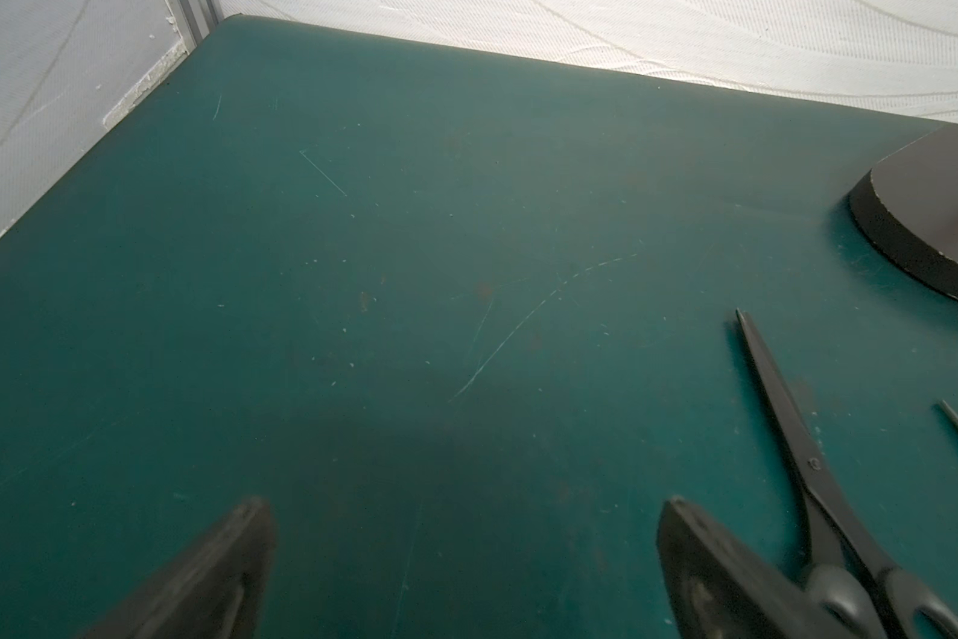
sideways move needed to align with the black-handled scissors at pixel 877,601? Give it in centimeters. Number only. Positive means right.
14.7

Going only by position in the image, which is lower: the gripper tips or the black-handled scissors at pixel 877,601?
the black-handled scissors at pixel 877,601

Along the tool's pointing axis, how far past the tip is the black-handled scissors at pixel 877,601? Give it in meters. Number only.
0.020

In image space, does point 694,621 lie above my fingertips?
no

